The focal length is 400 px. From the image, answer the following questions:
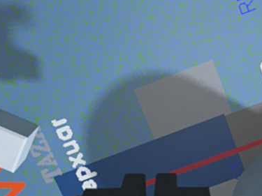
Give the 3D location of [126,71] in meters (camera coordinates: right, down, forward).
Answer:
(-0.002, -0.016, 0.237)

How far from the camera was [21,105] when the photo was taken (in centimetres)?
24.7

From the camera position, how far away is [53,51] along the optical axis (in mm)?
238

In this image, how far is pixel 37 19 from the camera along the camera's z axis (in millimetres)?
234

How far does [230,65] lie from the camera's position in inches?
9.11

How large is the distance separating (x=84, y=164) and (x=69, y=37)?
0.262 ft

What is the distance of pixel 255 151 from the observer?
243 millimetres

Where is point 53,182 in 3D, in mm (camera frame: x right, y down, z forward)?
(-49, 54, 258)

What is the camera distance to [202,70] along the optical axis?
0.234 meters

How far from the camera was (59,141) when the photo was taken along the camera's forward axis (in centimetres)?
25.1

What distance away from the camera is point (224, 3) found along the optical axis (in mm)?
223

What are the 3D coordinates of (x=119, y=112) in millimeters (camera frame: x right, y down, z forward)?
(-7, 9, 244)

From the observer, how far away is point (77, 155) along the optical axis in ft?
0.828
